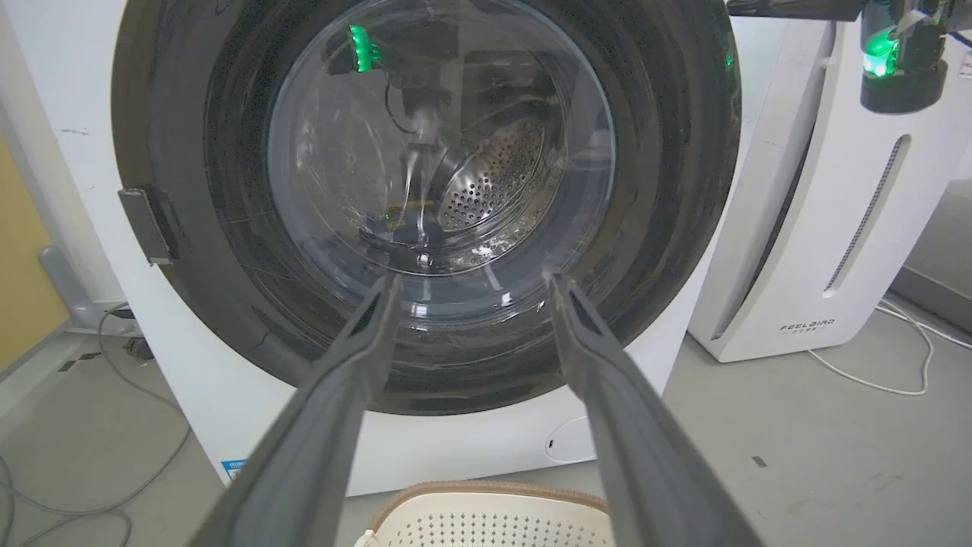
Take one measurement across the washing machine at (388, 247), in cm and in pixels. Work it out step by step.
Physical size ~ 55.9 cm
Opposite edges: (103, 247), (711, 247)
Size in the image = 711 - 103 = 608 px
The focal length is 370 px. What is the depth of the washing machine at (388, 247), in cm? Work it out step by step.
Distance from the camera = focal length * physical size / size in the image = 370 * 55.9 / 608 = 34.0 cm
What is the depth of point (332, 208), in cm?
35.8
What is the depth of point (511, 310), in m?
0.41
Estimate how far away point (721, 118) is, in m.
0.30
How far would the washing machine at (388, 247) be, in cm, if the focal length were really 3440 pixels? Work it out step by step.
Distance from the camera = focal length * physical size / size in the image = 3440 * 55.9 / 608 = 316.3 cm
